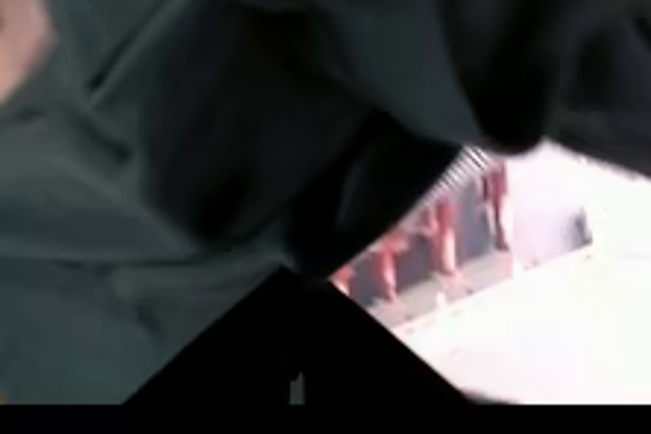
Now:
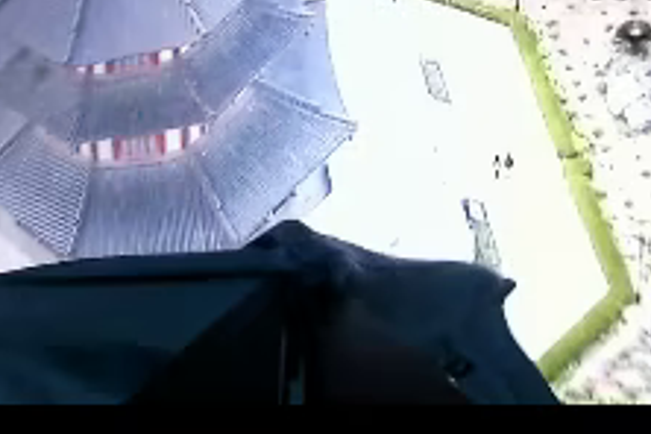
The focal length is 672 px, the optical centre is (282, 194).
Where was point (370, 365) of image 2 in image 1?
on the gripper
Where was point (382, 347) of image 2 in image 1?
on the gripper
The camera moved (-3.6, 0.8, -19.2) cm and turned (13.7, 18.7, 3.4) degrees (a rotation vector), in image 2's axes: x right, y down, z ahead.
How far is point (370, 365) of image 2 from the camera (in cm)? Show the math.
Same point in image 1: it moves with the camera, so can't triangulate
Depth by eye ≈ 11.1 cm
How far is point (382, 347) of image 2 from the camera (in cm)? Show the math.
Same point in image 1: it moves with the camera, so can't triangulate
Depth by eye ≈ 11.7 cm
